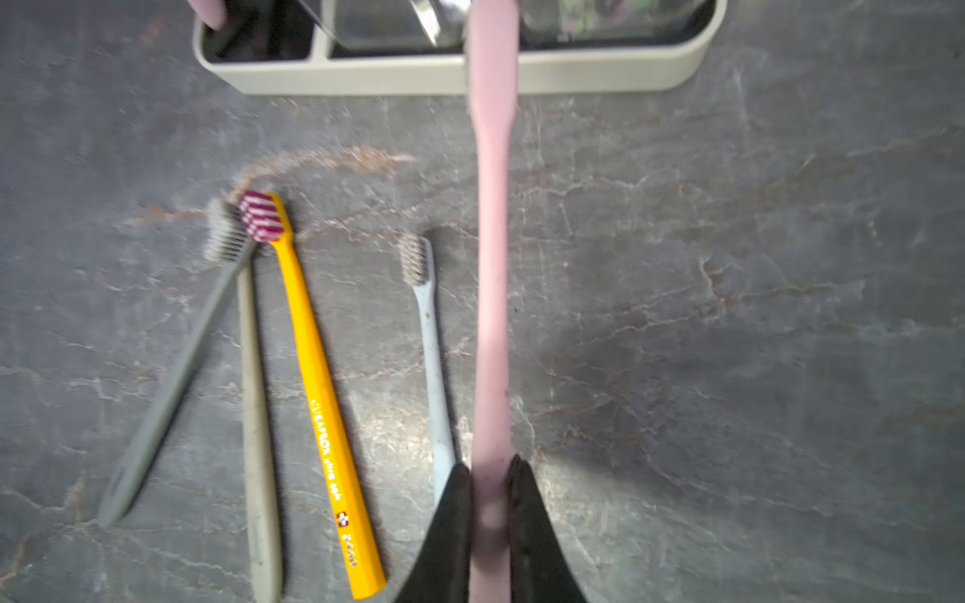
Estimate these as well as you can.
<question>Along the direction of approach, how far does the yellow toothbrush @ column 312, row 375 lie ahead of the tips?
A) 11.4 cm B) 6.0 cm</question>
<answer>B</answer>
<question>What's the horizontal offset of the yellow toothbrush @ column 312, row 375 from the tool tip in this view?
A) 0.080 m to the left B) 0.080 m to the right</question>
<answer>A</answer>
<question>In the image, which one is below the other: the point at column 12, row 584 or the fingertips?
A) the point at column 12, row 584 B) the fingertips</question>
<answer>A</answer>
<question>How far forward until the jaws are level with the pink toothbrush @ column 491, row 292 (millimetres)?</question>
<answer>17 mm</answer>
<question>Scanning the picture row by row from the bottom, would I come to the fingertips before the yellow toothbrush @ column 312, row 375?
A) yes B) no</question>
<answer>A</answer>
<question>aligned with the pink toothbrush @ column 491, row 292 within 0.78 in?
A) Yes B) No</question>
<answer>B</answer>
